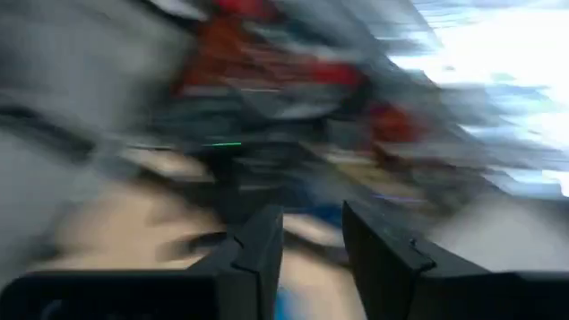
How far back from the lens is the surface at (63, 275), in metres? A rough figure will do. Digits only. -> 0.04
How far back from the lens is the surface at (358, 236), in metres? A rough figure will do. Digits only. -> 0.09
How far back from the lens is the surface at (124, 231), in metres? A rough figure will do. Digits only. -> 0.55
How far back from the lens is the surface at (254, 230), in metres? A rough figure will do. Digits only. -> 0.08
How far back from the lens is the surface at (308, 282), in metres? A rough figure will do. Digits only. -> 0.80
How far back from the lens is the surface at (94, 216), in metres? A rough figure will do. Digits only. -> 0.54
